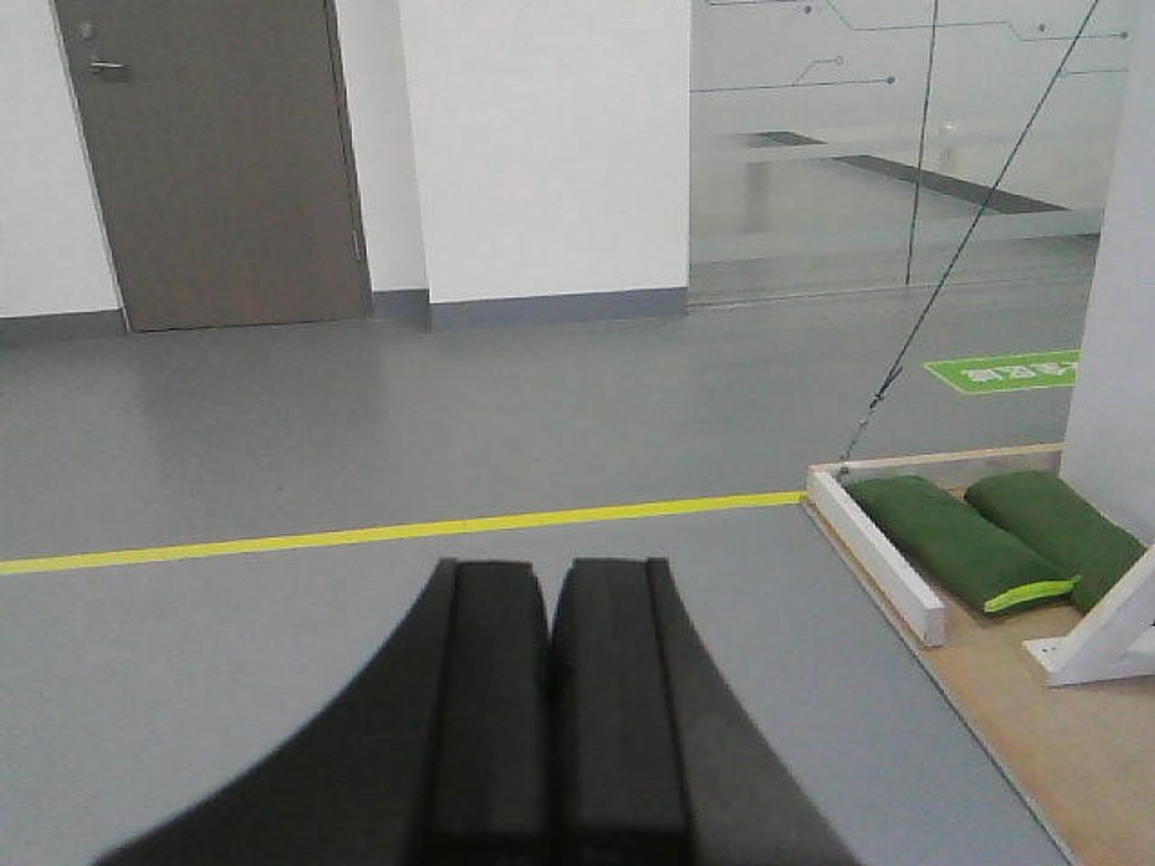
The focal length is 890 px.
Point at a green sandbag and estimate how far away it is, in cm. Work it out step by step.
Location: (968, 554)
Edge pixels: (861, 481), (1040, 603)
Size in pixels = sqrt((1040 - 861)**2 + (603 - 481)**2) = 217 px
Actual size ~ 40.4 cm
Distance = focal length * actual size / size in pixels = 890 * 40.4 / 217 = 165.7 cm
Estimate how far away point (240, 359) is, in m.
3.008
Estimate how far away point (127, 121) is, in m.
3.070
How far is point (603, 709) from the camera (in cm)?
9.5
